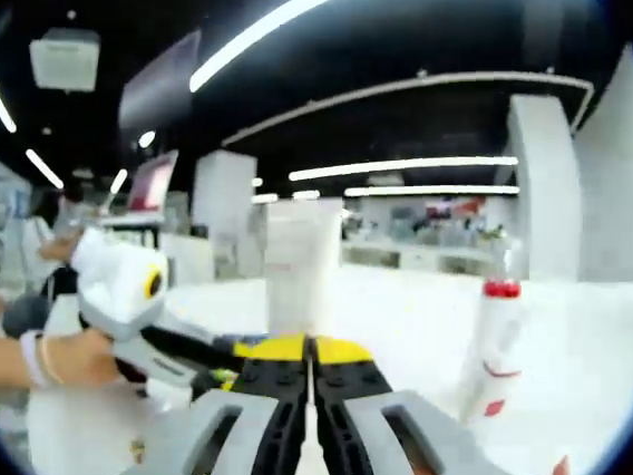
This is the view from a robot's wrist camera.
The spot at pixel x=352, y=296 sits 0.60 m from the camera.
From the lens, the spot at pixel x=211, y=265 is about 2.08 m away.
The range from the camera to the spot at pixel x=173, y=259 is 1.78 m.
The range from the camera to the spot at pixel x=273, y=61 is 2.16 m.
